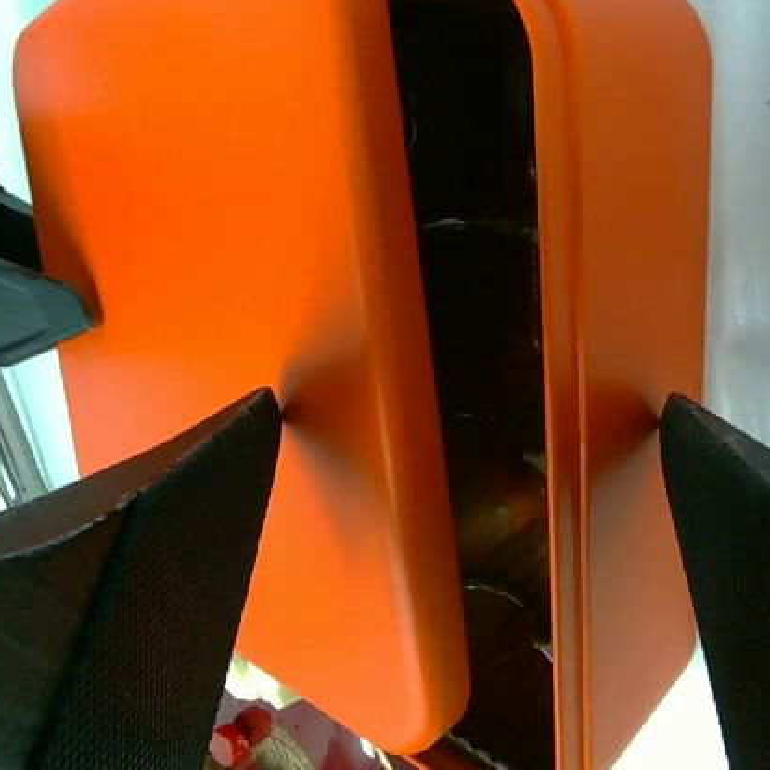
Input: side-to-side offset of the lid located at (208, 102) from fingertips
I need it in centimeters.
Output: left: 5.3 centimetres
Input: Would moving the gripper 1.8 centimetres in its pointing direction leave it still before the lid located at (208, 102)?
Output: yep
